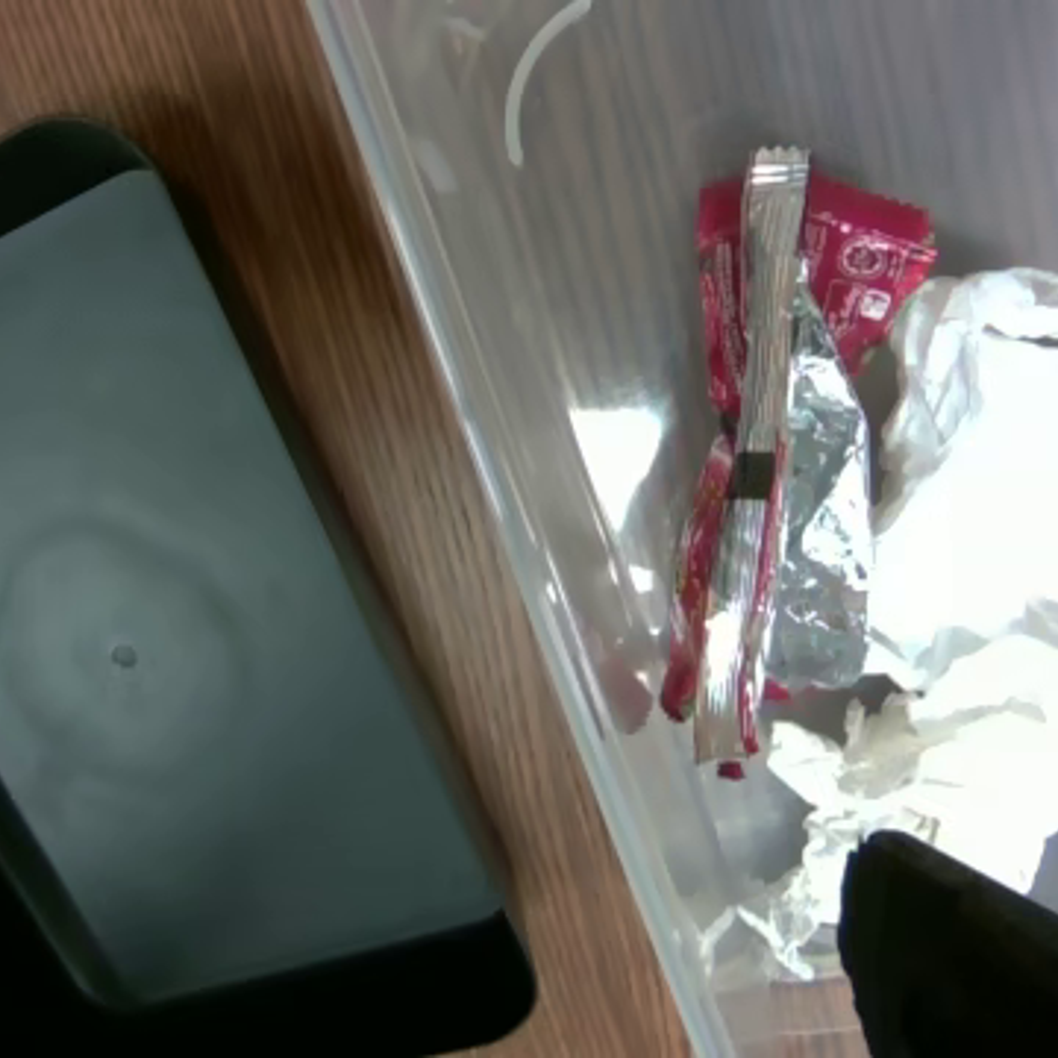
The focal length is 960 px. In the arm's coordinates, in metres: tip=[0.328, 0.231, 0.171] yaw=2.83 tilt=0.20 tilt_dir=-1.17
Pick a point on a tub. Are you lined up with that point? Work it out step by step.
Tub: at (565, 504)
Spot straight below the gripper: (470, 460)
Offset right in the picture ~ 0.026 m
Offset up in the picture ~ -0.010 m
Picture right, in the arm's axes = (cos(yaw), sin(yaw)) = (cos(2.83), sin(2.83)) = (-0.952, 0.307)
Picture up, in the arm's axes = (-sin(yaw), cos(yaw)) = (-0.307, -0.952)
Move = offset right * picture right + offset up * picture up = 0.026 * (-0.952, 0.307) + (-0.010) * (-0.307, -0.952) = (-0.022, 0.018) m
New position = tip + move = (0.328, 0.231) + (-0.022, 0.018) = (0.306, 0.249) m
Length of the move = sqrt((-0.022)**2 + 0.018**2) = 0.028 m
Lined up (within 0.02 m)? 0.028 >= 0.02, so no
